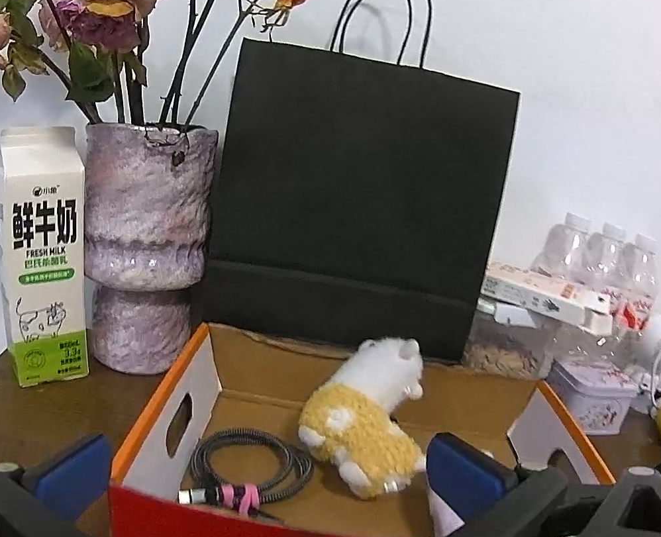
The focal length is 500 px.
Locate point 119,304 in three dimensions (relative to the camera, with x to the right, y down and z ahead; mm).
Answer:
(-197, 31, 433)

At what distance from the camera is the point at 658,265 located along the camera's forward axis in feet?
1.957

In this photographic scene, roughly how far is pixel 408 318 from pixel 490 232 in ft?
0.361

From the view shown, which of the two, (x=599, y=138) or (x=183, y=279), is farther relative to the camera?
(x=599, y=138)

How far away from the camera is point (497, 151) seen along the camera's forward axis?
1.360ft

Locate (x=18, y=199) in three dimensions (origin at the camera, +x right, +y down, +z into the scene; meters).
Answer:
(-0.249, -0.062, 0.341)

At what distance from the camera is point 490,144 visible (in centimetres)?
41.4

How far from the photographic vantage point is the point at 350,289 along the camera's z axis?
44.6 centimetres

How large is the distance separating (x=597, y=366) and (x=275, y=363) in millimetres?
388

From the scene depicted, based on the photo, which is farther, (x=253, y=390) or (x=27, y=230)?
(x=253, y=390)

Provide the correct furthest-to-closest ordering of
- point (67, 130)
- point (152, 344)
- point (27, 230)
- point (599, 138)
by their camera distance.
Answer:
point (599, 138), point (152, 344), point (67, 130), point (27, 230)

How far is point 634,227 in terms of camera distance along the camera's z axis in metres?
0.578

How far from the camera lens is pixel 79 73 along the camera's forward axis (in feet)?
1.198

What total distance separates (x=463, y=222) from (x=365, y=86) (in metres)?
0.147

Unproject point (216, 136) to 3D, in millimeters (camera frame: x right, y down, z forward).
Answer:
(-100, -121, 427)

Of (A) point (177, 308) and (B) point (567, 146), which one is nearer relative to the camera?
(A) point (177, 308)

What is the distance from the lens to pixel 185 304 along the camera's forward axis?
1.522ft

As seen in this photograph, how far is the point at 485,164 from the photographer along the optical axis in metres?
0.419

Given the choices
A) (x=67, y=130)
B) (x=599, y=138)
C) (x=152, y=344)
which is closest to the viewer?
(x=67, y=130)

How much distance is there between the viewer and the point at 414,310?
454 mm

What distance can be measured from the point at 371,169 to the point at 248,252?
0.131 metres

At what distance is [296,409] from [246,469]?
0.102 m

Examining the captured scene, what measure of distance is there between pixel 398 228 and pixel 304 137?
0.114 metres
